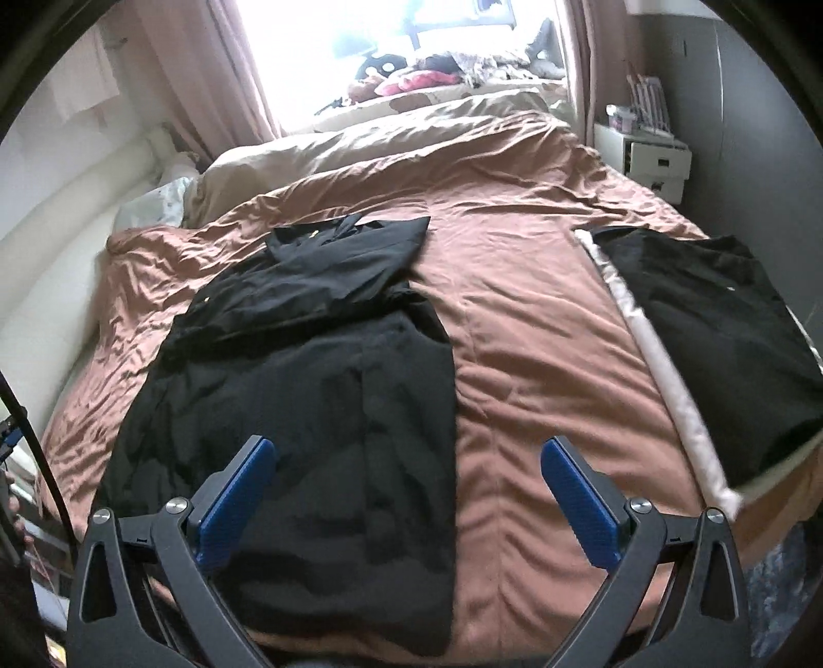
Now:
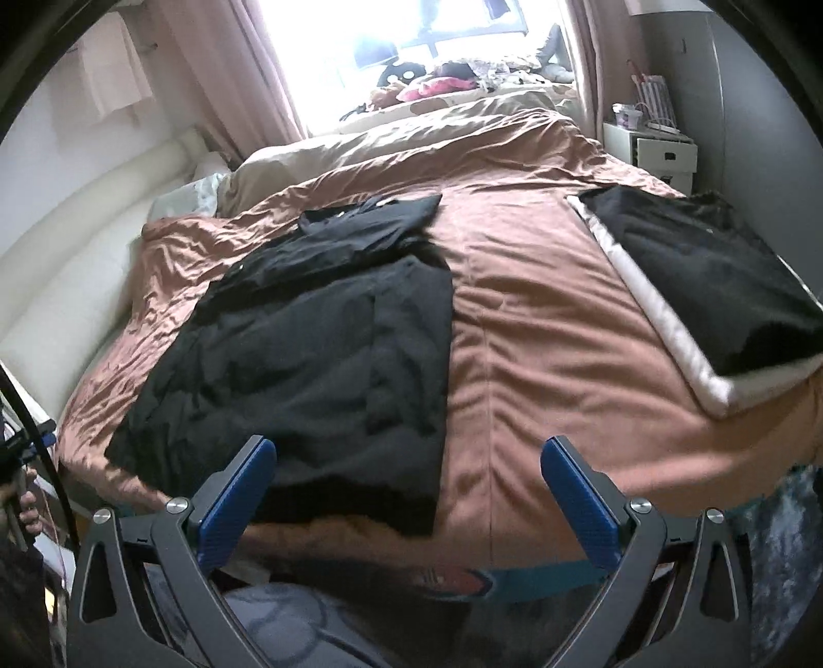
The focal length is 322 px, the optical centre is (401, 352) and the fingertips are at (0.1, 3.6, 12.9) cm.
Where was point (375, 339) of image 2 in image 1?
[366, 438]
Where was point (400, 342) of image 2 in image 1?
[396, 447]
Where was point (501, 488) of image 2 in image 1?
[511, 613]
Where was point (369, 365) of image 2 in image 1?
[361, 475]
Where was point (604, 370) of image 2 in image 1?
[622, 481]
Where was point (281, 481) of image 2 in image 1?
[285, 606]
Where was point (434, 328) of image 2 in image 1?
[435, 429]
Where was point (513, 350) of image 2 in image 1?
[525, 457]
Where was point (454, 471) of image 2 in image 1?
[464, 596]
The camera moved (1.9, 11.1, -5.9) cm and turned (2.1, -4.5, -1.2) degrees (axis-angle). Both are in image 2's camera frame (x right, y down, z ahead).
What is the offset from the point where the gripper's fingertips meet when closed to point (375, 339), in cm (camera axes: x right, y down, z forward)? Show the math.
Match in image 1: (366, 438)
Lens distortion: small
Without the rotation = (366, 438) rotated by (-2.1, 4.5, 1.2) degrees = (389, 450)
Shift in y = 450 - 339 = 111 px
Pixels from centre = 450 - 352 = 98 px
Depth = (focal length * move down - pixels from centre * move ahead) / shift = (322 * 11.1 - 98 * (-5.9)) / 111 = (3574.2 - (-578.2)) / 111 = 4152.4 / 111 = 37.4 cm
Right of the camera = (x - centre x) * depth / focal length = (375 - 401) * 37.4 / 322 = -3.0 cm
Down from the camera = (y - centre y) * depth / focal length = (339 - 352) * 37.4 / 322 = -1.5 cm
Offset = (right, down, depth) - fingertips = (-3.0, -1.5, 37.4) - (0.1, 3.6, 12.9) = (-3.1, -5.1, 24.5) cm
Would the fingertips close on that exact spot? no
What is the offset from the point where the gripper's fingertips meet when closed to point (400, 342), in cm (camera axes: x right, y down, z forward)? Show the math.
Match in image 1: (396, 447)
Lens distortion: small
Without the rotation = (396, 447) rotated by (-2.1, 4.5, 1.2) degrees = (419, 460)
Shift in y = 460 - 342 = 118 px
Pixels from centre = 460 - 352 = 108 px
Depth = (focal length * move down - pixels from centre * move ahead) / shift = (322 * 11.1 - 108 * (-5.9)) / 118 = (3574.2 - (-637.2)) / 118 = 4211.4 / 118 = 35.7 cm
Right of the camera = (x - centre x) * depth / focal length = (400 - 401) * 35.7 / 322 = -0.1 cm
Down from the camera = (y - centre y) * depth / focal length = (342 - 352) * 35.7 / 322 = -1.1 cm
Offset = (right, down, depth) - fingertips = (-0.1, -1.1, 35.7) - (0.1, 3.6, 12.9) = (-0.2, -4.7, 22.8) cm
Would the fingertips close on that exact spot? no
